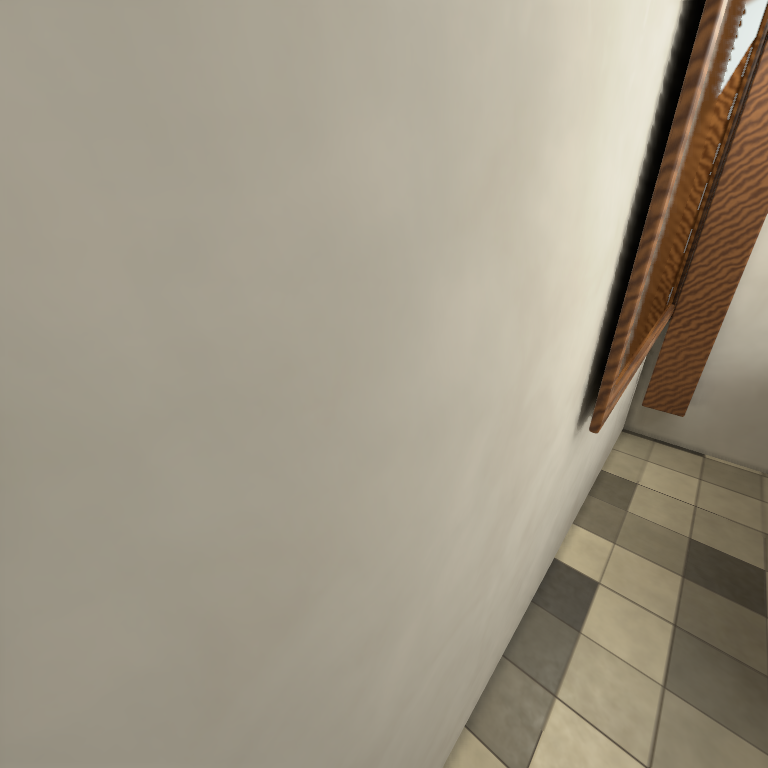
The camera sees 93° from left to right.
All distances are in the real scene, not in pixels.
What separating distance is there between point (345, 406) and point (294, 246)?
0.136 metres

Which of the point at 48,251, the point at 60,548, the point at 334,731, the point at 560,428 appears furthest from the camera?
the point at 560,428

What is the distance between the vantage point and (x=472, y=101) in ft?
1.054

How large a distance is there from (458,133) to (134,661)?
18.28 inches

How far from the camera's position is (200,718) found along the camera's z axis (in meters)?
0.287

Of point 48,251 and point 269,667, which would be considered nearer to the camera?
point 48,251

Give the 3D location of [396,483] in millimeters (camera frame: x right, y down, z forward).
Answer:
(14, 114, 413)

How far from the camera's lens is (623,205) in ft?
2.712

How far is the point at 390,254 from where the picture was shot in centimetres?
29.9

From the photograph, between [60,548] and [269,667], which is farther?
[269,667]

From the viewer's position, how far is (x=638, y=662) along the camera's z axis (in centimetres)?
137.2

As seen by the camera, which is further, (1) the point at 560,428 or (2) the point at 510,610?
(2) the point at 510,610

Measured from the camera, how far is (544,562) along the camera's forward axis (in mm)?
1558

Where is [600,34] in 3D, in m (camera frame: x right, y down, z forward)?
(0.286, -0.462, 0.479)

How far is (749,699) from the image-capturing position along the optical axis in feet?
4.143

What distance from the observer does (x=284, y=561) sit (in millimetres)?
309

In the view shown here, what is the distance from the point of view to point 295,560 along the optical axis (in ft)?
1.047

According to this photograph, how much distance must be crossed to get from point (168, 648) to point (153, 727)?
0.065m

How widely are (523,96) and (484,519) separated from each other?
660mm

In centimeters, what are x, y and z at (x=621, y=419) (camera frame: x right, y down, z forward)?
(157.4, 23.5, 240.0)

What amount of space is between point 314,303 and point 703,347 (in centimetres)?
264.9

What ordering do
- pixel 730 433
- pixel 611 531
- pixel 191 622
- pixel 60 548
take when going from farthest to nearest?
pixel 730 433 > pixel 611 531 > pixel 191 622 > pixel 60 548

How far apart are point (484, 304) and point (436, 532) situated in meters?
0.339
